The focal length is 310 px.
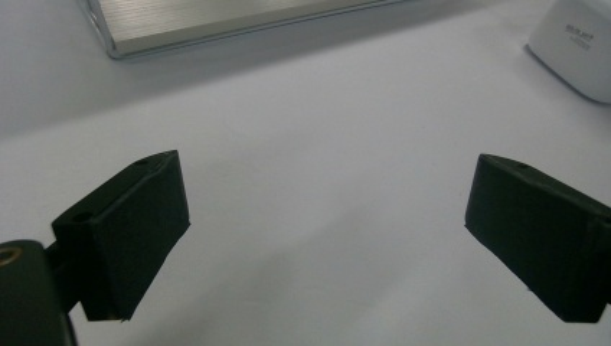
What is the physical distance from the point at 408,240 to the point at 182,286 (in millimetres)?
114

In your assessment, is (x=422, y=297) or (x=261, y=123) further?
(x=261, y=123)

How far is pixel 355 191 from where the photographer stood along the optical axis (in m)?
0.18

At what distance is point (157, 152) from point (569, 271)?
0.18 meters

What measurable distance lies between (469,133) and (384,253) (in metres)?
0.12

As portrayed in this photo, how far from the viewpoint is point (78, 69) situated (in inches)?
7.87

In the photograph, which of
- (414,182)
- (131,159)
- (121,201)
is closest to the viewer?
(121,201)

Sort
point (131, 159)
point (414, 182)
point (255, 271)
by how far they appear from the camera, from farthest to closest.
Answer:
point (414, 182), point (131, 159), point (255, 271)

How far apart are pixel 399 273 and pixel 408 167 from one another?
70 mm

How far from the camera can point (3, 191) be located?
0.15m

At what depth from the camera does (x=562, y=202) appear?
6.7 cm

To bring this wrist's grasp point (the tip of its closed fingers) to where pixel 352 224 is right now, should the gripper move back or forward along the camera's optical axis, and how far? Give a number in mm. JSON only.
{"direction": "forward", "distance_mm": 55}

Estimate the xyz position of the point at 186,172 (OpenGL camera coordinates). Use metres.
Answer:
(-0.064, 0.001, -0.169)

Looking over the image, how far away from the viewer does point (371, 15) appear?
30.5 cm

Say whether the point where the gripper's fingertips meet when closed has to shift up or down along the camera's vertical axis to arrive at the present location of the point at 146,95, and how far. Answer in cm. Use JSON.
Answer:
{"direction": "up", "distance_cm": 5.1}

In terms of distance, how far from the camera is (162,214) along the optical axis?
8.3 cm

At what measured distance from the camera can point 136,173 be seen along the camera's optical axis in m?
0.08

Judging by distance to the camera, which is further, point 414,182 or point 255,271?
point 414,182

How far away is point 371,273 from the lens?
15.3cm

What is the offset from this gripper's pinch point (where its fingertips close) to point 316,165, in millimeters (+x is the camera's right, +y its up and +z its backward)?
(-4, 7, -74)

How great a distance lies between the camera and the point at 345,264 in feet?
0.50

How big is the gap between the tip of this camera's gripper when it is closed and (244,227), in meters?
0.07

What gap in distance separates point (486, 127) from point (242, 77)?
18.3cm

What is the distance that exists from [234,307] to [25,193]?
11.4cm

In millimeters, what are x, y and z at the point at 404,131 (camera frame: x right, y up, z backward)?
(68, 28, -215)

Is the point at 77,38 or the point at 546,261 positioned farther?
the point at 77,38

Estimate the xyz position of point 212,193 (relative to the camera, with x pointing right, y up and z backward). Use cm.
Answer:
(-4.9, -1.1, -16.4)
